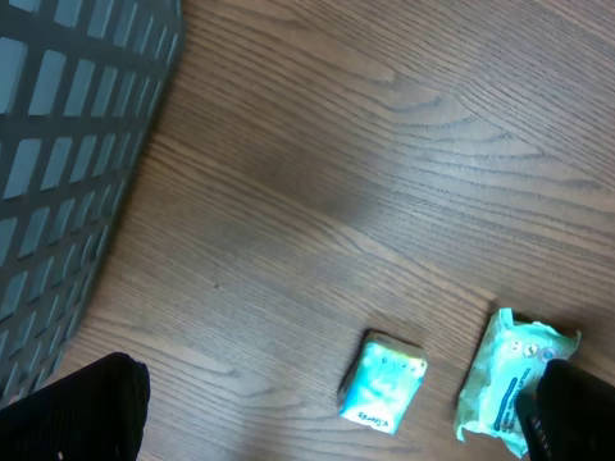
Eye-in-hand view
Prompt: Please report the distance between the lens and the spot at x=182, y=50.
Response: around 31.8 cm

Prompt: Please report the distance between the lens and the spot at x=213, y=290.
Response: around 35.9 cm

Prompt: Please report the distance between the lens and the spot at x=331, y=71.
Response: around 31.2 cm

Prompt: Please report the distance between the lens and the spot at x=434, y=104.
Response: around 31.0 cm

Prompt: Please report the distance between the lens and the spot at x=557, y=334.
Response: around 32.4 cm

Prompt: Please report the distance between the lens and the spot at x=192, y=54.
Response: around 31.8 cm

